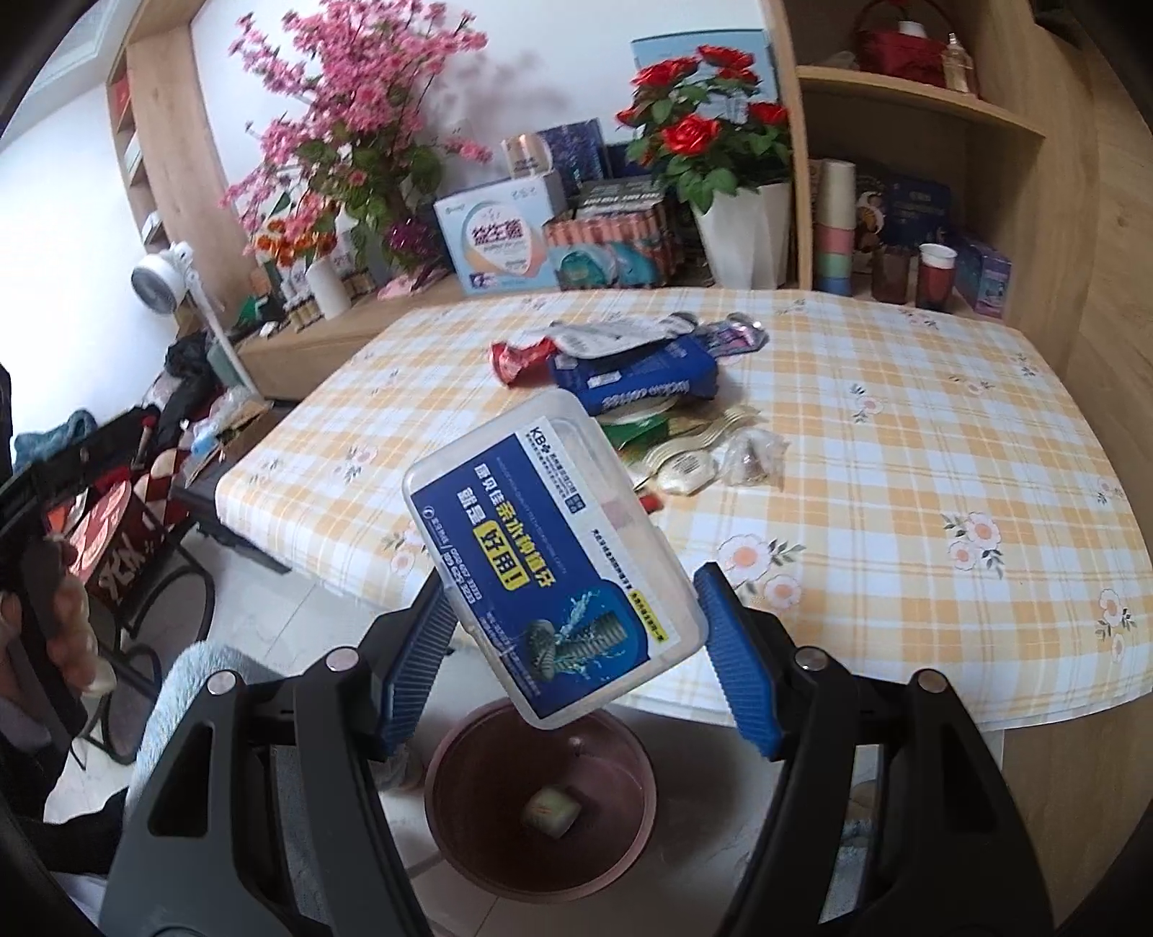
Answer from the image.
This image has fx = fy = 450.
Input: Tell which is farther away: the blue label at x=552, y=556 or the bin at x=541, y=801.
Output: The bin is the farther one.
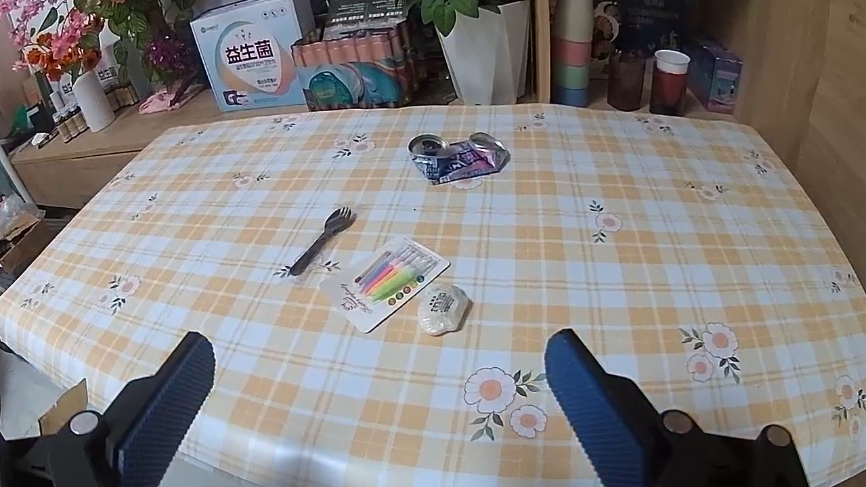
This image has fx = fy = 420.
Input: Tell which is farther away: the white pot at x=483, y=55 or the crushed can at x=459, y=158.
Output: The white pot is the farther one.
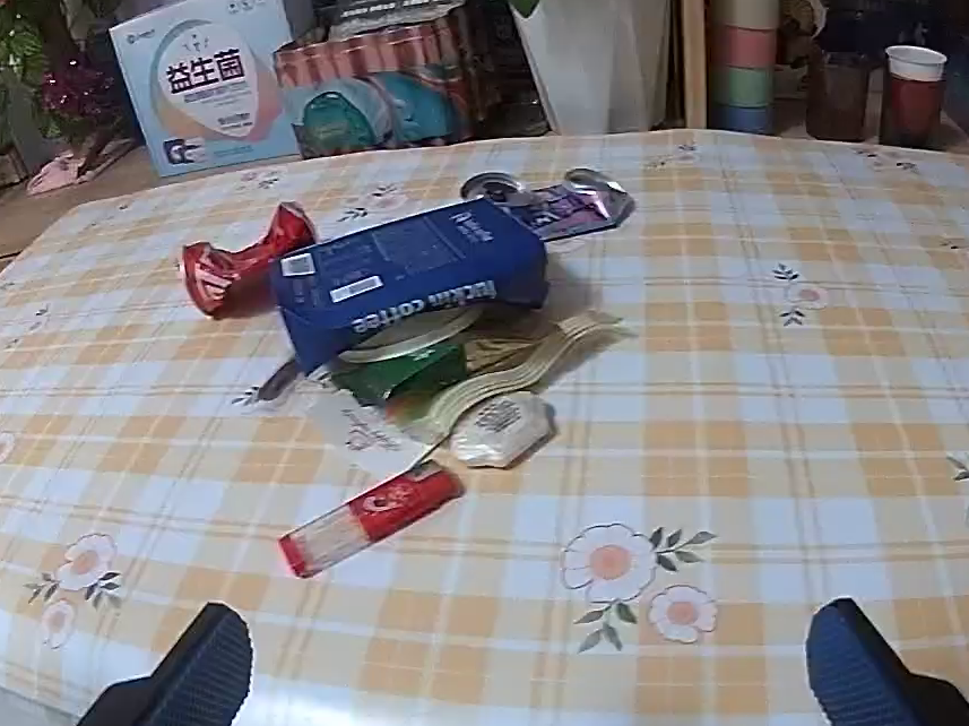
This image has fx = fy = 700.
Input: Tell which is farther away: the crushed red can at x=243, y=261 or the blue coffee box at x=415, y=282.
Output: The crushed red can is the farther one.
